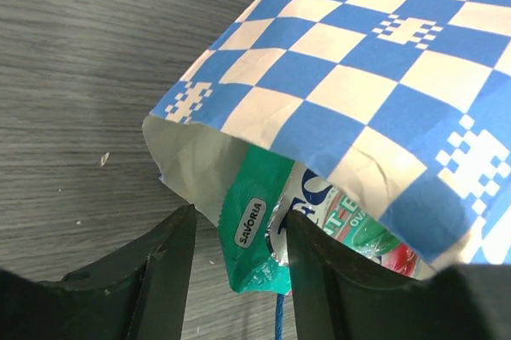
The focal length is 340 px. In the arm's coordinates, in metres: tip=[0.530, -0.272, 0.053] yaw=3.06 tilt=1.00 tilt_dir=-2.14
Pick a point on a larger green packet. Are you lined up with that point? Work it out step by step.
Larger green packet: at (271, 186)
Spot straight below the gripper: (239, 214)
Gap right in the image: about -0.001 m
Gap up in the image: about 0.014 m
Image right, in the arm's axes = (cos(yaw), sin(yaw)) = (cos(3.06), sin(3.06)) = (-0.997, 0.082)
Image up, in the arm's axes = (-sin(yaw), cos(yaw)) = (-0.082, -0.997)
Move = gap right * image right + gap up * image up = -0.001 * (-0.997, 0.082) + 0.014 * (-0.082, -0.997) = (0.000, -0.014) m
Goal = tip + move = (0.530, -0.272) + (0.000, -0.014) = (0.530, -0.286) m
Length of the move = sqrt(0.000^2 + (-0.014)^2) = 0.014 m
Lined up (within 0.02 m)? 0.014 < 0.02, so yes
